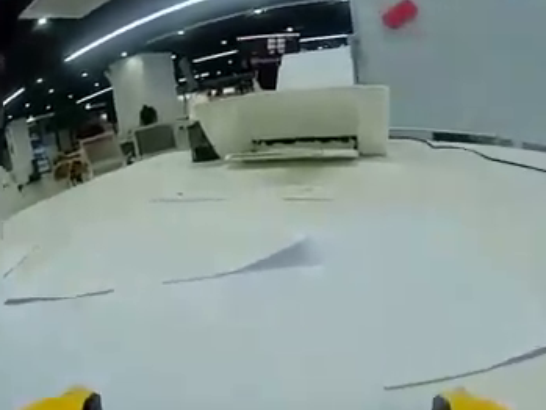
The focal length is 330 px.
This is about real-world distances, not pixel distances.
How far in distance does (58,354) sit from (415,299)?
0.743ft

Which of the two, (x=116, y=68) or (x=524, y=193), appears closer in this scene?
(x=524, y=193)

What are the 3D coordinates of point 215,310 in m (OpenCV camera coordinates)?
(-0.036, 0.066, 0.197)

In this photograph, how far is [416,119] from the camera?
2.970ft

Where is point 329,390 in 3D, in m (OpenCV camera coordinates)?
(0.025, 0.080, 0.126)

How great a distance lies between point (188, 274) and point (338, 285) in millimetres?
116

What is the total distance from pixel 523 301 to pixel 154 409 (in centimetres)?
22.2

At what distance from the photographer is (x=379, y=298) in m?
0.19

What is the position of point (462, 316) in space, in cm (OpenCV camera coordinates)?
(11.0, 6.0, 15.9)

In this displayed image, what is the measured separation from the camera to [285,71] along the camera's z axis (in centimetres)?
94.3

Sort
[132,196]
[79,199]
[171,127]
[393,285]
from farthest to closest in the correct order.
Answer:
1. [171,127]
2. [79,199]
3. [132,196]
4. [393,285]

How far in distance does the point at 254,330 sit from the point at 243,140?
62.7 cm

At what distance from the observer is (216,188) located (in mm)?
512

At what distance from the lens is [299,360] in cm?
14.7

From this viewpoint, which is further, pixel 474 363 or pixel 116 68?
pixel 116 68

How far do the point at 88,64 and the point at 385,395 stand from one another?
6.18 m

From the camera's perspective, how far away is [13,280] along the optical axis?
10.62 inches

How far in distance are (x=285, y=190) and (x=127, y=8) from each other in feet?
14.86

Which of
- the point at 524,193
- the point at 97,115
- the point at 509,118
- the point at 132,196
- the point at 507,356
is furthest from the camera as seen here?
the point at 97,115

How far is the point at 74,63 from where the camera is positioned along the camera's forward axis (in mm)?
4543

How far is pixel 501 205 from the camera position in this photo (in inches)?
12.79

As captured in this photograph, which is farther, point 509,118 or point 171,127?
point 171,127

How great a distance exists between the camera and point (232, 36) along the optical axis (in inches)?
205.16
